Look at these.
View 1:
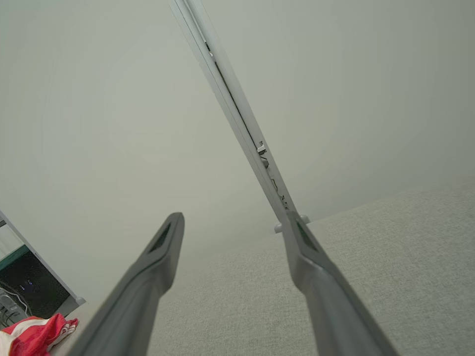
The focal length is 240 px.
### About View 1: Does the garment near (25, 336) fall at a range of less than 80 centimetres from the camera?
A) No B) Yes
B

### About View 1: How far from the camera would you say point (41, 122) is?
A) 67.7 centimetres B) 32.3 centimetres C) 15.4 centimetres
A

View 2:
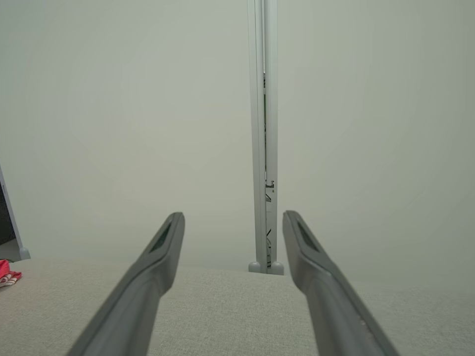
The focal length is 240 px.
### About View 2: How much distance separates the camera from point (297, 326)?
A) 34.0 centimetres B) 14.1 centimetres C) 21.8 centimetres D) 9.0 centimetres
A

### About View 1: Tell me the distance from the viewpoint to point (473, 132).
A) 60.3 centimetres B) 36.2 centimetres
A

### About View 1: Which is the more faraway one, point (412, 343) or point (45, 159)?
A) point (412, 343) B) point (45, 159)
B

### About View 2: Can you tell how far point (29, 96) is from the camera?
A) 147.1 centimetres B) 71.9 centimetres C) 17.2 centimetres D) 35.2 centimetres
B

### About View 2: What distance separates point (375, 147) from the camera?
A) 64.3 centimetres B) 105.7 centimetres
A

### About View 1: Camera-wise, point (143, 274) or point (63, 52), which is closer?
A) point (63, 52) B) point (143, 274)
B

